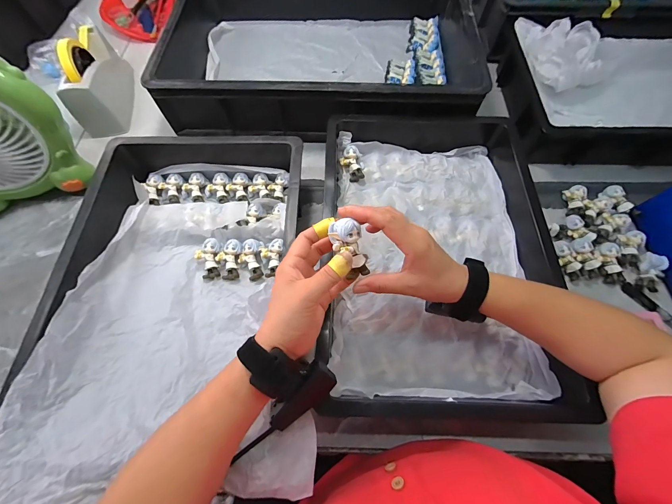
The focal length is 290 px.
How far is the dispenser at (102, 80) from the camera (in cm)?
58.9
